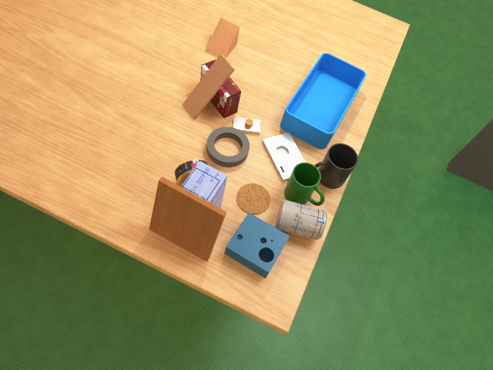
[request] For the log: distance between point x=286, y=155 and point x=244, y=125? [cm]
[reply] 14.4 centimeters
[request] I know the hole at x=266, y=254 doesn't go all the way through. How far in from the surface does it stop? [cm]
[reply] 3.9 centimeters
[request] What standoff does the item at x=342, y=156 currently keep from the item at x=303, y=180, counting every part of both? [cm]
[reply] 0.9 centimeters
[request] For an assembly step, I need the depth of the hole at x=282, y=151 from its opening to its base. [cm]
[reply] 1.0 centimeters
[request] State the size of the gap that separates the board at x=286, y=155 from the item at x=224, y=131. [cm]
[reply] 4.3 centimeters
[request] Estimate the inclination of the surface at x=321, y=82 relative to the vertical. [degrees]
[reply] 90 degrees
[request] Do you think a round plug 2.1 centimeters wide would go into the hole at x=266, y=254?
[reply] yep
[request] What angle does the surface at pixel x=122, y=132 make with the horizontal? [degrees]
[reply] 0 degrees
